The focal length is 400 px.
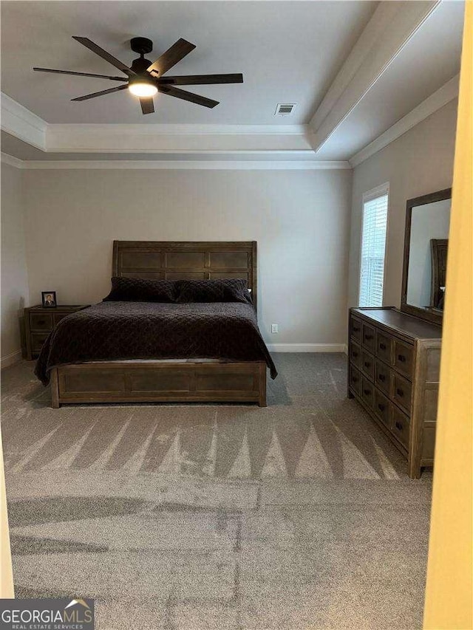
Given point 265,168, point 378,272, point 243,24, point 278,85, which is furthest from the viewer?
point 265,168

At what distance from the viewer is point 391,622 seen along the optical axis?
1513mm

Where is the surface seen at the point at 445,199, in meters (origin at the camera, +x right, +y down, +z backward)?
(1.48, -0.82, -2.82)

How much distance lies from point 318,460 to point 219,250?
3.27m

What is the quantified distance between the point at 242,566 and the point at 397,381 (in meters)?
1.56

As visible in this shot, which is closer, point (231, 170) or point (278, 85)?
point (278, 85)

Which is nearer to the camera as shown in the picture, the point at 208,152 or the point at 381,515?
the point at 381,515

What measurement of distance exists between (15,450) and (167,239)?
327 centimetres

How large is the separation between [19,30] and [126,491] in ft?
10.0

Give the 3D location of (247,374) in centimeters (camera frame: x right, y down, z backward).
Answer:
(10, 54, -359)

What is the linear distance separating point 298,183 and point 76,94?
2792 mm

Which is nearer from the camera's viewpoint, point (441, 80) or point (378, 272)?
point (441, 80)

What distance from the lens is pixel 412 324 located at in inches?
115

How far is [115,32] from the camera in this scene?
2.68 meters

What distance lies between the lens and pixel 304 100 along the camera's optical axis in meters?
3.82

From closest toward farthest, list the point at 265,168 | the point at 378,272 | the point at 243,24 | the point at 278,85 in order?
the point at 243,24 < the point at 278,85 < the point at 378,272 < the point at 265,168

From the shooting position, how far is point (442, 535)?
0.92 meters

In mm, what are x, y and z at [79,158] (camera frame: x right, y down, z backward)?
(-1970, -1965, -4980)

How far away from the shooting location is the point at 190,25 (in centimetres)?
258

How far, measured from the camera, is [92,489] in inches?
93.4

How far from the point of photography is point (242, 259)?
208 inches

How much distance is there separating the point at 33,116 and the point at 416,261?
416 cm

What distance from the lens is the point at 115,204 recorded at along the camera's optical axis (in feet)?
17.3
